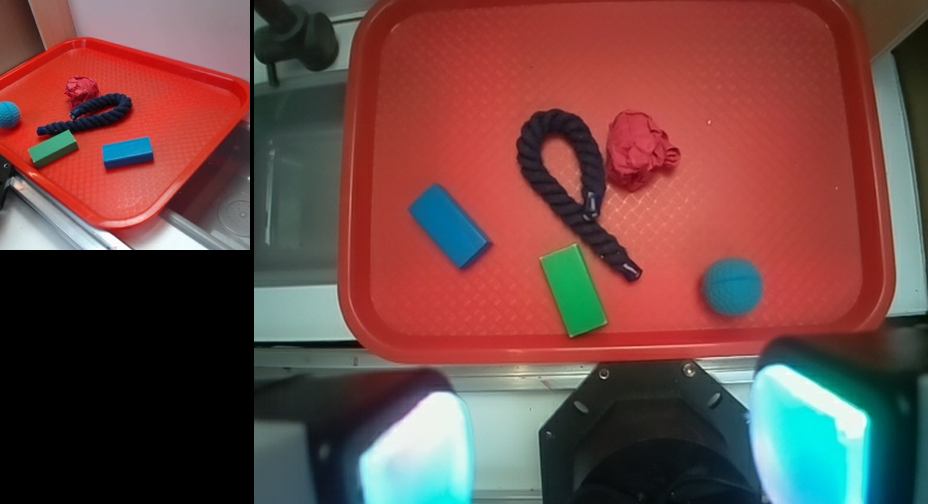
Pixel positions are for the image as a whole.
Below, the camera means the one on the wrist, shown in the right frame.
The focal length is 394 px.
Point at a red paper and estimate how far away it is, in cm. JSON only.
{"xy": [639, 149], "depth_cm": 28.2}
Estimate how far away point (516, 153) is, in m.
0.296
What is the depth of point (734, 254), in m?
0.291
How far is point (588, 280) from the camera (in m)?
0.280
